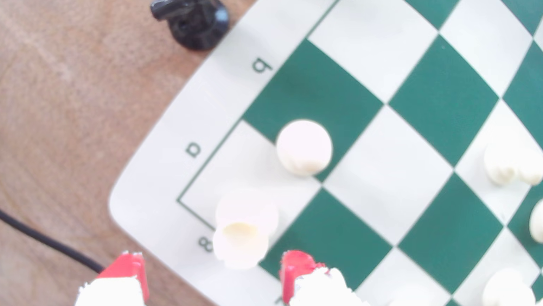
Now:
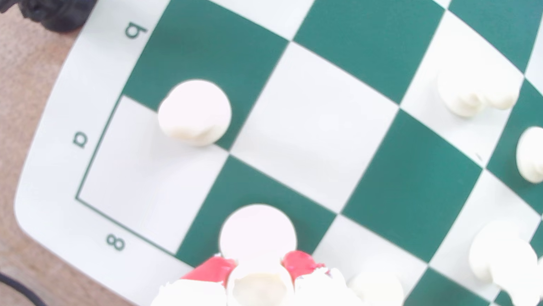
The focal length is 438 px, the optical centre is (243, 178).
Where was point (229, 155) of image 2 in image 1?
[322, 186]
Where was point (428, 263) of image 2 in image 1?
[451, 295]
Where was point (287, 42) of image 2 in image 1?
[383, 104]
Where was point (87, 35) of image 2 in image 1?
[216, 59]
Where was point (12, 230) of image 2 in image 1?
[100, 218]
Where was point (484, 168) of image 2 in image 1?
[504, 226]
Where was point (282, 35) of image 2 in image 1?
[380, 98]
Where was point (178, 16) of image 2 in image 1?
[300, 64]
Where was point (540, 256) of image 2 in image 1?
[538, 298]
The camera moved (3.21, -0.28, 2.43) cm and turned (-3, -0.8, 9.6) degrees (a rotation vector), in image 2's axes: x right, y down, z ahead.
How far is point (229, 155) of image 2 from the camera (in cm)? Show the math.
Match in image 1: (322, 186)
Lens distortion: small
Without the rotation = (322, 186) rotated by (3, 0.8, -9.6) degrees = (327, 149)
Disparity in x = 327 - 229 = 98 px
Pixels from centre = 327 - 243 = 84 px
Depth = (focal length × move right - pixels from centre × move ahead) / disparity = (438 × 3.21 - 84 × 2.43) / 98 = (1405.98 - 204.12) / 98 = 1201.86 / 98 = 12.3 cm
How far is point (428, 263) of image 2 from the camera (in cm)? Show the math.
Match in image 1: (451, 295)
Lens distortion: too large to triangulate
Depth by eye ≈ 12.5 cm
